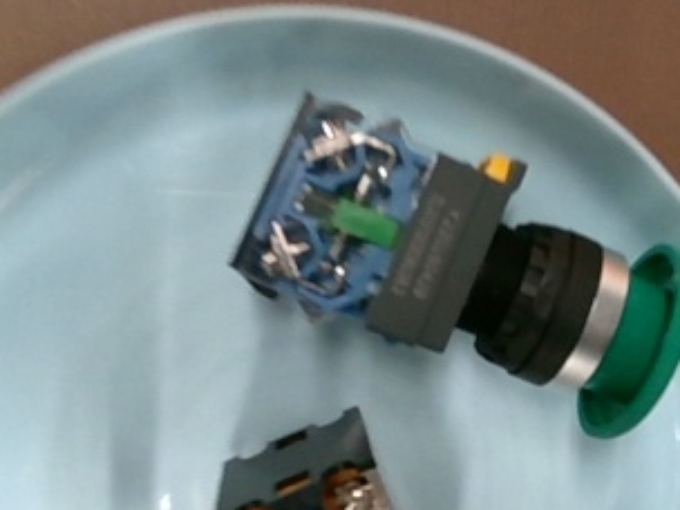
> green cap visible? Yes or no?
Yes
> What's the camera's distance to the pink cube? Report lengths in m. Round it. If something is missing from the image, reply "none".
none
